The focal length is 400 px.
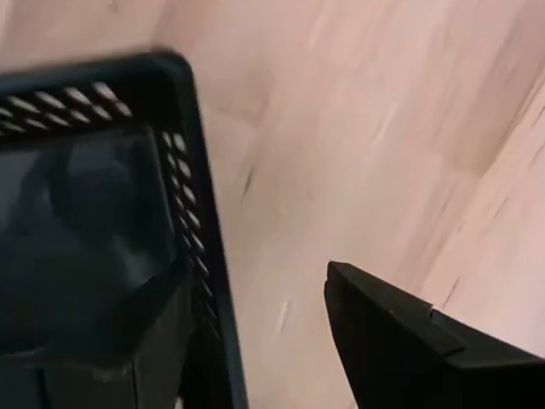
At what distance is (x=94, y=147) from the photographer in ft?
0.43

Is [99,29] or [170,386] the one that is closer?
[170,386]

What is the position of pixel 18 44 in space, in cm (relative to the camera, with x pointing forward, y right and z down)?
(12.0, -8.4, -5.3)

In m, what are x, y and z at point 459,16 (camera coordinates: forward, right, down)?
(0.149, 0.067, -0.068)

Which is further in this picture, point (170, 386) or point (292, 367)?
point (292, 367)

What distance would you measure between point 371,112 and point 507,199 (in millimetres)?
70

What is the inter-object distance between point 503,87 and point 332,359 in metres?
0.13

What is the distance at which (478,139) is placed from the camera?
0.16 m

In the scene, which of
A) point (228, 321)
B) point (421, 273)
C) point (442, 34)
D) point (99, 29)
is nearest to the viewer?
point (228, 321)

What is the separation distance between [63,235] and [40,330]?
39mm

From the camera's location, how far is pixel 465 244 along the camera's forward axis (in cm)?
17.1

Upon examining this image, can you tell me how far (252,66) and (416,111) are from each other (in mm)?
64

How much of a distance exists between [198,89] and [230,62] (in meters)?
0.01

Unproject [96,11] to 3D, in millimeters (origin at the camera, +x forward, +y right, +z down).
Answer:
(124, -58, -64)

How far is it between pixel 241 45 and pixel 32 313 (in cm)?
12.4

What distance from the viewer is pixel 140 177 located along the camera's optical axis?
0.14 m

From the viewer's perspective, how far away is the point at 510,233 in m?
0.17

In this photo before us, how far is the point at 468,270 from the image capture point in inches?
6.87

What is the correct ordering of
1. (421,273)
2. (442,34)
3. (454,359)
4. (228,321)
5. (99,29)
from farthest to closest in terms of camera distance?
(421,273)
(442,34)
(99,29)
(228,321)
(454,359)

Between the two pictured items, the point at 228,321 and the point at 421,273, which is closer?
the point at 228,321

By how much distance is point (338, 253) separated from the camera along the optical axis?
16.1 cm

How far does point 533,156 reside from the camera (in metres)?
0.17

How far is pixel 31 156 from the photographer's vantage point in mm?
126
